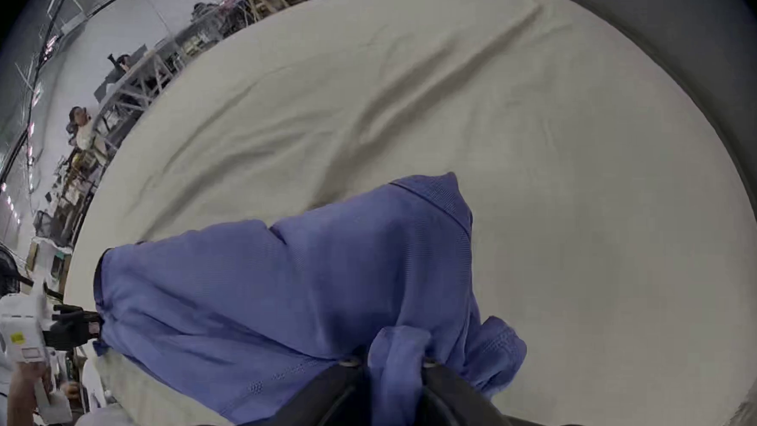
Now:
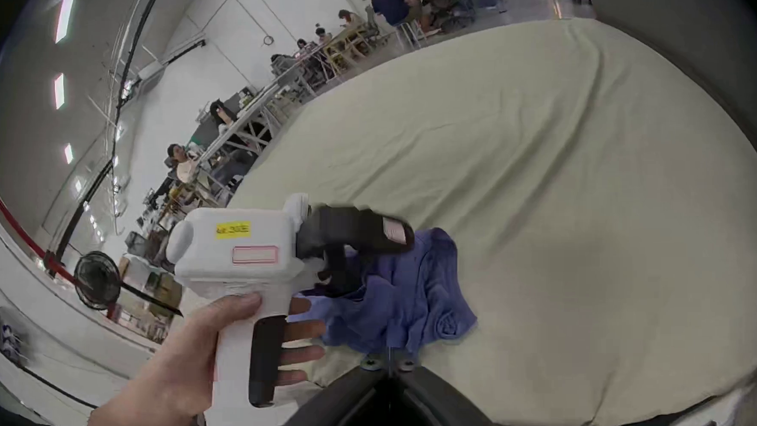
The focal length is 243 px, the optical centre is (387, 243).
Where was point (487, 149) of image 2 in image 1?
[327, 85]
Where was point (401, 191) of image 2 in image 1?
[208, 152]
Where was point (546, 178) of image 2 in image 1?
[399, 122]
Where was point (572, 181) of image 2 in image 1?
[447, 130]
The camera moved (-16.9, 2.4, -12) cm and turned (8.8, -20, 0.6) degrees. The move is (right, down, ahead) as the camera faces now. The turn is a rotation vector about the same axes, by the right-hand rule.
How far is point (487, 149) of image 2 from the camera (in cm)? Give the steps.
In image 1: (327, 85)
Lens distortion: too large to triangulate
Depth by eye ≈ 41.1 cm
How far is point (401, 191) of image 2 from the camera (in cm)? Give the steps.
In image 1: (208, 152)
Lens distortion: too large to triangulate
Depth by eye ≈ 46.4 cm
